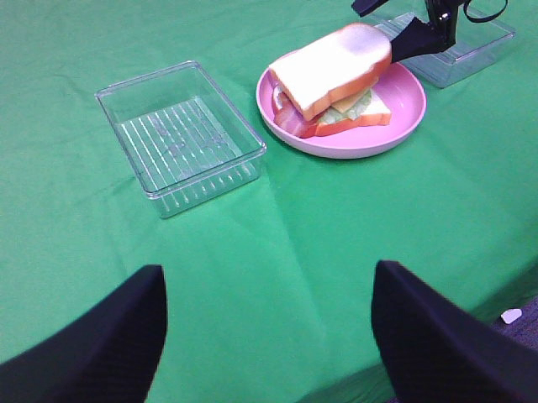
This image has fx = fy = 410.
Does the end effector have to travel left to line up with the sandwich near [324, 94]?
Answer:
No
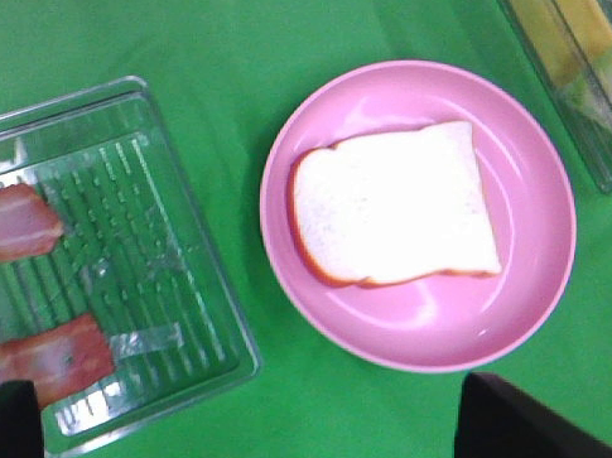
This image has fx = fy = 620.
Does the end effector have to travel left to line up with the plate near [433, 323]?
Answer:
No
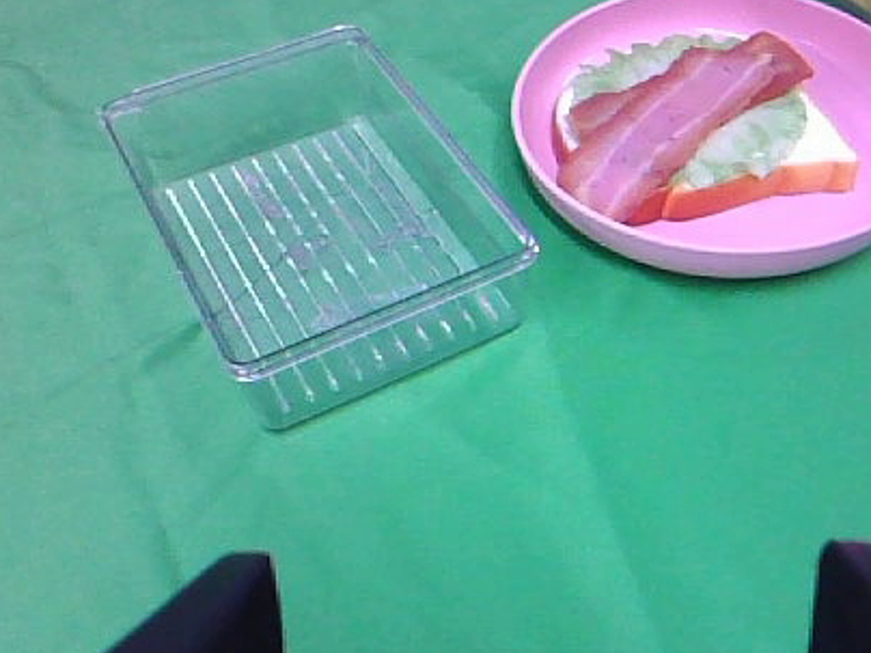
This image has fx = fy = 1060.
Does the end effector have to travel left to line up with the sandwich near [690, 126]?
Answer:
No
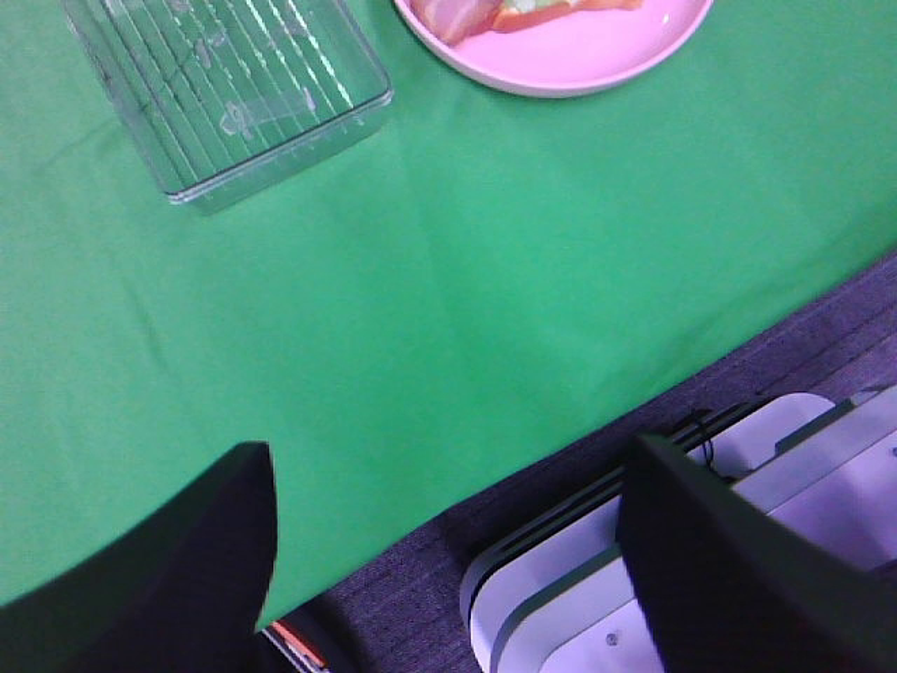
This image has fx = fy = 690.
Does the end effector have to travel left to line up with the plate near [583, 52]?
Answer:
No
